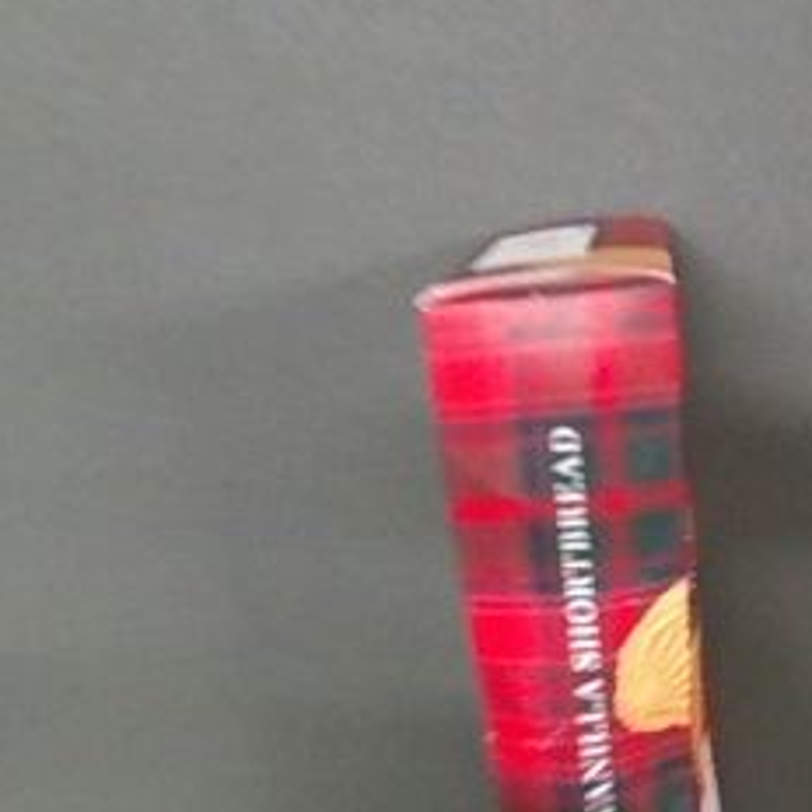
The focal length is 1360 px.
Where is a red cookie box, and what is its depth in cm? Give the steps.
Location: (593, 694)
Opposite edges: (499, 784), (711, 766)
Span in pixels = sqrt((711 - 499)^2 + (784 - 766)^2) = 213 px
Actual span: about 3.9 cm
Depth = focal length * actual span / span in pixels = 1360 * 3.9 / 213 = 24.9 cm
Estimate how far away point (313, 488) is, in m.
0.33
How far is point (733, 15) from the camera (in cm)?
29.9
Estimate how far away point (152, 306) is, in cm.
32.0
